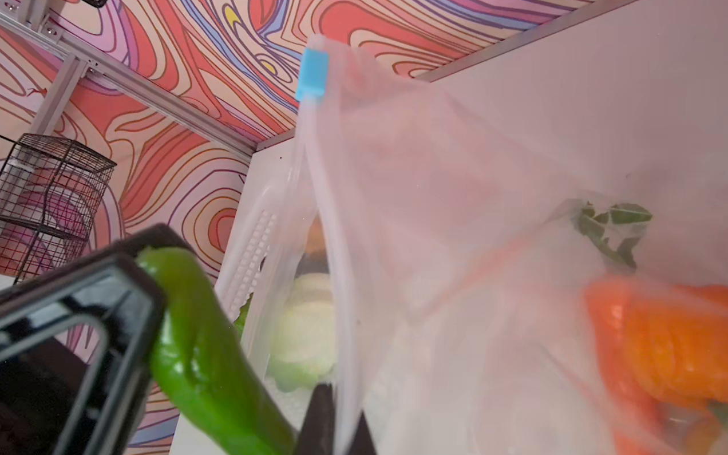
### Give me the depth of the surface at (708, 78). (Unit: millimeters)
328 millimeters

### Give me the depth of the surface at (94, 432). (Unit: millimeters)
90 millimeters

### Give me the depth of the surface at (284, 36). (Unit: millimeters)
569 millimeters

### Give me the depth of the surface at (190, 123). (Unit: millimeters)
795 millimeters

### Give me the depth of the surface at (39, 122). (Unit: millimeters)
591 millimeters

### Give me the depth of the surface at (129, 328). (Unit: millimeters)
87 millimeters

